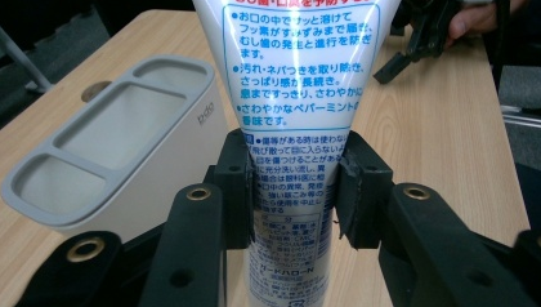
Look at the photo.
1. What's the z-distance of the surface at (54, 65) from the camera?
The depth is 1832 mm.
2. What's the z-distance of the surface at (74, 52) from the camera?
The depth is 1914 mm.
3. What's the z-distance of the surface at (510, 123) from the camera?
The depth is 1132 mm.
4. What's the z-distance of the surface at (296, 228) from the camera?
The depth is 98 mm.
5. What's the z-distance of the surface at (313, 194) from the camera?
The depth is 94 mm.
